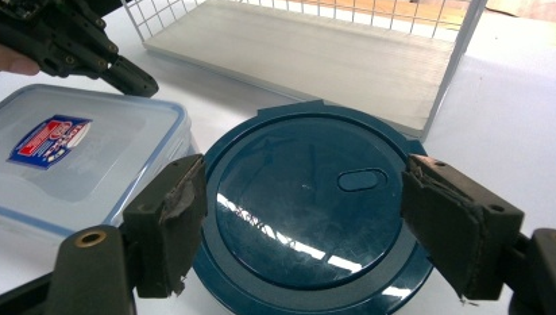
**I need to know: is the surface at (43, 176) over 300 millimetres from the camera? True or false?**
false

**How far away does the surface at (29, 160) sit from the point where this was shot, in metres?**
Close to 0.216 metres.

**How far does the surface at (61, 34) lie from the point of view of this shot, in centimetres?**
Looks like 21.7 centimetres.

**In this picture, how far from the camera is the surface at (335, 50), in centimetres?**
34.9 centimetres from the camera.

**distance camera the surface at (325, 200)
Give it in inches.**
It's roughly 6.4 inches from the lens.

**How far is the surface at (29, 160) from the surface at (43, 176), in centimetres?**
About 2.5 centimetres.

